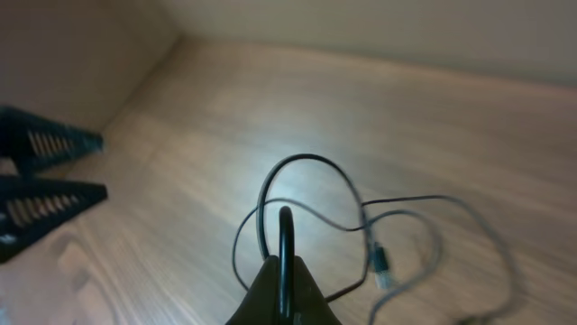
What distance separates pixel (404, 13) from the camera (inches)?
17.0in
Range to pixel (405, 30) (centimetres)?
45.7cm
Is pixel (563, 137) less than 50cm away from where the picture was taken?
yes
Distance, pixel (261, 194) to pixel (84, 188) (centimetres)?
30.0cm
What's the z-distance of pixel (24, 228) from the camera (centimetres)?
20.0cm
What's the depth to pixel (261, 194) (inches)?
19.3in
